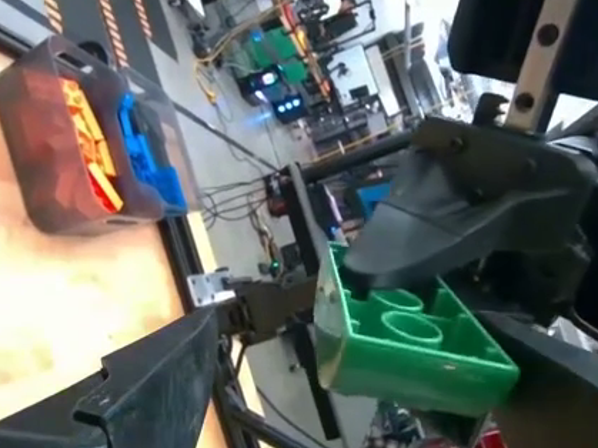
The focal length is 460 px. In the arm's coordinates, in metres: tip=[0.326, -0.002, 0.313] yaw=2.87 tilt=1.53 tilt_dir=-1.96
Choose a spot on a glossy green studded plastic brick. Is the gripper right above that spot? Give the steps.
Glossy green studded plastic brick: at (411, 338)
Spot straight below the gripper: (341, 338)
Offset right in the image: about -0.007 m (measured parallel to the ground, though from here the point appears right of the landing spot)
Offset up in the image: about -0.016 m
Image right, in the arm's axes = (cos(yaw), sin(yaw)) = (cos(2.87), sin(2.87)) = (-0.963, 0.268)
Image up, in the arm's axes = (-sin(yaw), cos(yaw)) = (-0.268, -0.963)
Move = offset right * image right + offset up * image up = -0.007 * (-0.963, 0.268) + (-0.016) * (-0.268, -0.963) = (0.011, 0.014) m
New position = tip + move = (0.326, -0.002) + (0.011, 0.014) = (0.337, 0.012) m
Length of the move = sqrt(0.011^2 + 0.014^2) = 0.018 m
Lined up (within 0.02 m)? 0.018 < 0.02, so yes
